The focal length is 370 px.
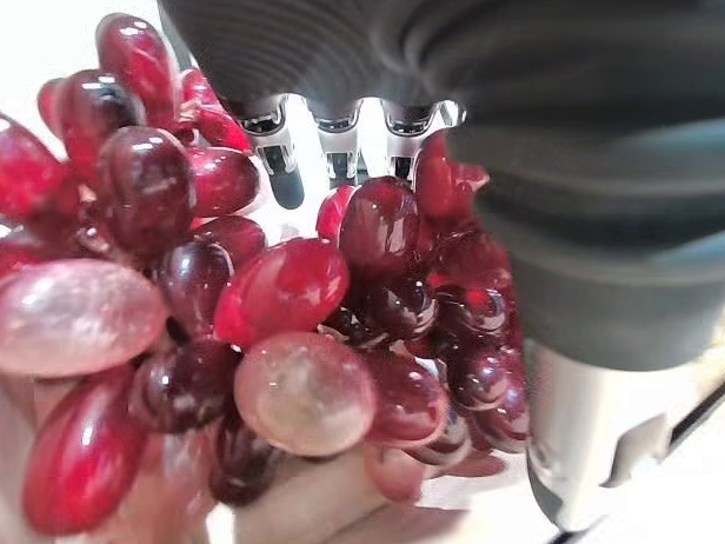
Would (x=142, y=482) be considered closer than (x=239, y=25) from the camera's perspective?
No

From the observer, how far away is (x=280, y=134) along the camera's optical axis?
0.382 ft

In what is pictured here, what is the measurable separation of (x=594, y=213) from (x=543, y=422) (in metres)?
0.043

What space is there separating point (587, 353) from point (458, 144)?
0.133 feet

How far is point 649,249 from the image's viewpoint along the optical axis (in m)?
0.047

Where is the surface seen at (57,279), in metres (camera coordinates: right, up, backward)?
(-0.066, -0.002, -0.081)

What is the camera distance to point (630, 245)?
4.8 cm

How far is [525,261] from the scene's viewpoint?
6.0 cm

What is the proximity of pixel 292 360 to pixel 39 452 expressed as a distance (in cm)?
6.2

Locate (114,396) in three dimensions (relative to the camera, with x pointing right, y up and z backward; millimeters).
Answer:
(-59, -30, -88)

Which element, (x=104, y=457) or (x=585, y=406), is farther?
(x=104, y=457)

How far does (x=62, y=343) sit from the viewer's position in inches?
3.12

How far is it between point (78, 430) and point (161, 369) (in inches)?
0.89

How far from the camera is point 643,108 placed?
1.63 inches

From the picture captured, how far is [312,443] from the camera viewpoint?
0.069 meters

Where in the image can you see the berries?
[280, 293]

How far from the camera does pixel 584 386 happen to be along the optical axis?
0.061m

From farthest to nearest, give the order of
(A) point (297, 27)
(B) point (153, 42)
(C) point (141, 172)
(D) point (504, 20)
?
(B) point (153, 42) > (C) point (141, 172) > (A) point (297, 27) > (D) point (504, 20)
